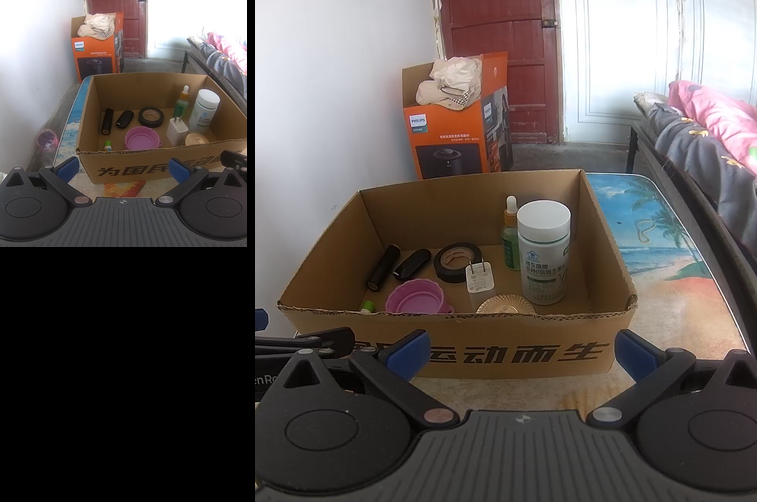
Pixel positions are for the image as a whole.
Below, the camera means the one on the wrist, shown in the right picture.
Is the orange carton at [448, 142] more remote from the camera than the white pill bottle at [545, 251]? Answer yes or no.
Yes
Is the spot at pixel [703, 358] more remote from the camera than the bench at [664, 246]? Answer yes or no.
No
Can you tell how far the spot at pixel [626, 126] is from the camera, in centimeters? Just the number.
177.2
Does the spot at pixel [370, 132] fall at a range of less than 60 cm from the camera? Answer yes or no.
No
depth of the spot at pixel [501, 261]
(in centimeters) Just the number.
38.3
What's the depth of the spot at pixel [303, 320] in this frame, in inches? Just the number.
7.9
